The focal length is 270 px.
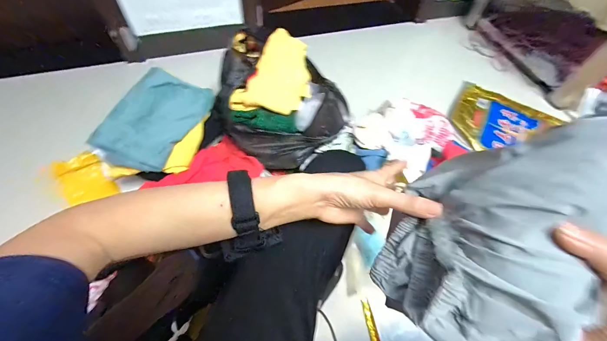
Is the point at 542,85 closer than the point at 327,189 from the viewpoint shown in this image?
No

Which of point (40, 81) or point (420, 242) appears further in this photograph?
point (40, 81)

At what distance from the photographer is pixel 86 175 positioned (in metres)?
0.775

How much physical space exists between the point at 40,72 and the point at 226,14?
0.669 m

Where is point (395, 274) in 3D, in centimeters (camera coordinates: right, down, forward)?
(9.2, 10.4, 26.8)

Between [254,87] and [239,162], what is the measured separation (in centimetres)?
20.0

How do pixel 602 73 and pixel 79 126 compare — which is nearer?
pixel 602 73

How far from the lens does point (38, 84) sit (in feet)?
2.966

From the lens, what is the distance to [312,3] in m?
1.243

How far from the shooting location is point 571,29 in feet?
3.511

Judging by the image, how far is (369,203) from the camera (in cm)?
27.1

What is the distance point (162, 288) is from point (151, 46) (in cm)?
97.1

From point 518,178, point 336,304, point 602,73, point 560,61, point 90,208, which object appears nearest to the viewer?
point 518,178

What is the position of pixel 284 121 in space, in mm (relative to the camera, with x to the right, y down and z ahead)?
(-48, -124, 675)

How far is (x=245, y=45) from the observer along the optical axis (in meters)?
0.739

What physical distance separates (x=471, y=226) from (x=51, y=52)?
3.965 feet

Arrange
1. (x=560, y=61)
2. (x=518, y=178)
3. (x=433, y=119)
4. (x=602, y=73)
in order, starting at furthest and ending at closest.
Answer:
(x=560, y=61)
(x=602, y=73)
(x=433, y=119)
(x=518, y=178)

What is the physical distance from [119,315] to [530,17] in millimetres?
1773

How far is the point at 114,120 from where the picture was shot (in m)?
0.619

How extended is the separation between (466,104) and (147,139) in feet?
3.898

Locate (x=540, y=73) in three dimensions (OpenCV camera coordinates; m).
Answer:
(1.045, -0.428, 1.184)

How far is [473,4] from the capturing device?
133.9 centimetres

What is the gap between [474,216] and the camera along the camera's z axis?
22.4 cm
